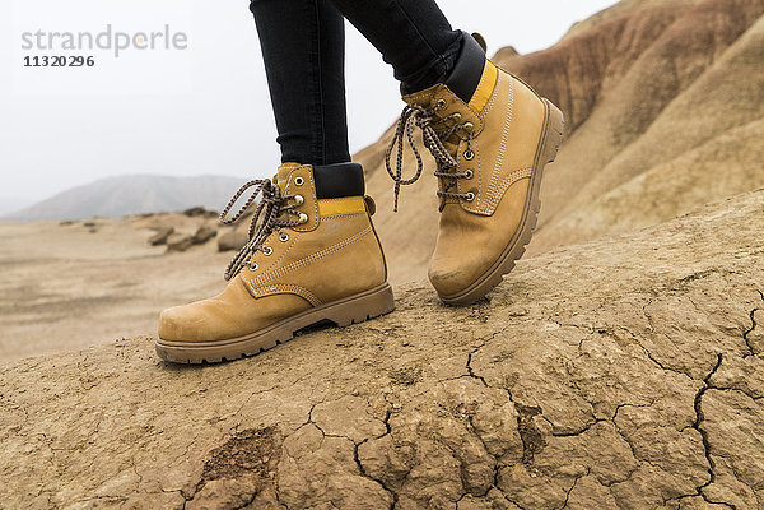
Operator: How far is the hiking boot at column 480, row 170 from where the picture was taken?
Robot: Around 674 millimeters.
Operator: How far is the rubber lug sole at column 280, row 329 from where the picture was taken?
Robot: Around 677 millimeters.
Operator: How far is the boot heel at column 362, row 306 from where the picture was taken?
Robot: Around 711 millimeters.
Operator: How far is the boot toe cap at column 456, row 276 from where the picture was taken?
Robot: Around 656 millimeters.
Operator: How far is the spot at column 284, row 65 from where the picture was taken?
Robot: Around 644 millimeters.
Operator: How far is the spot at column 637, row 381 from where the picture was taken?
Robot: Around 519 millimeters.
